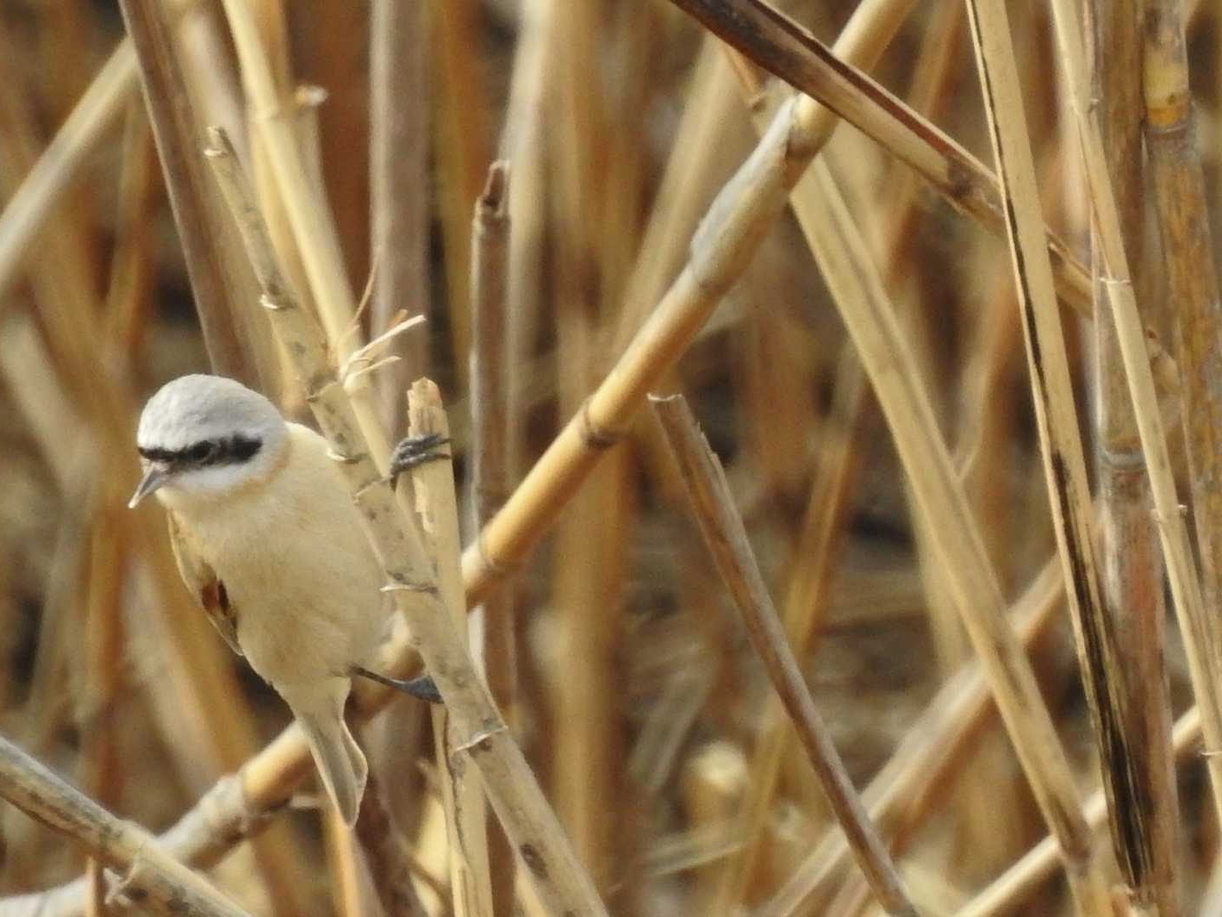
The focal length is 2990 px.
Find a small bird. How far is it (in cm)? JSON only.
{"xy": [271, 555], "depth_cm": 66.8}
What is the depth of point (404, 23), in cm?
59.3
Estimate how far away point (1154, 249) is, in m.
0.479
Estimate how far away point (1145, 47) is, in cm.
46.3
